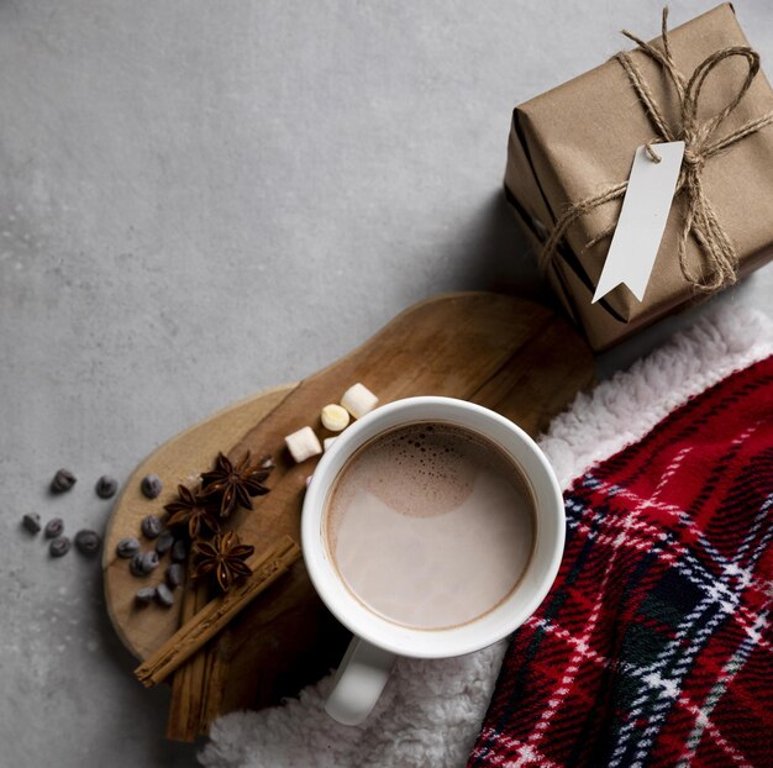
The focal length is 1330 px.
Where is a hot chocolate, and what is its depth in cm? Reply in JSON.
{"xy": [430, 526], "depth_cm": 50.2}
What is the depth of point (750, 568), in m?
0.518
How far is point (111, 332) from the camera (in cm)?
57.1
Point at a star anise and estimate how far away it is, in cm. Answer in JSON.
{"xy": [235, 483], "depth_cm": 52.3}
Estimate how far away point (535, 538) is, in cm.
49.5
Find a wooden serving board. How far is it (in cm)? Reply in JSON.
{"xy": [392, 367], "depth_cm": 53.8}
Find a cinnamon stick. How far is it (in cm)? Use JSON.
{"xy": [188, 673], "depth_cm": 52.6}
